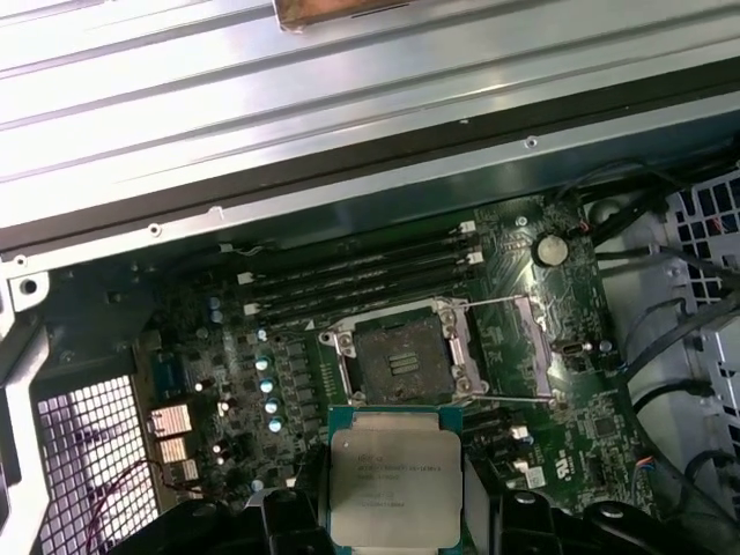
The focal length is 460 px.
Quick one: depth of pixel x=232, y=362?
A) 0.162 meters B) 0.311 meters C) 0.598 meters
B)
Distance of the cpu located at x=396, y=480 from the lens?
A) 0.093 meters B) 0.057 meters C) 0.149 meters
C)
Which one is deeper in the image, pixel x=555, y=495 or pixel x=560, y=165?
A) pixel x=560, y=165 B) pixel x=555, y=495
B)
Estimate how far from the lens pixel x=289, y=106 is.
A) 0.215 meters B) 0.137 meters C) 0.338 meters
C)
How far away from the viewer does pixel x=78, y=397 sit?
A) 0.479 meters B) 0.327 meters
B)
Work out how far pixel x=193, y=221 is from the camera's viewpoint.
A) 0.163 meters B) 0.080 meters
A)
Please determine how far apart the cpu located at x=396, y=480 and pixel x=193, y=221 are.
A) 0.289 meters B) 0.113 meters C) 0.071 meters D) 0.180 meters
B)
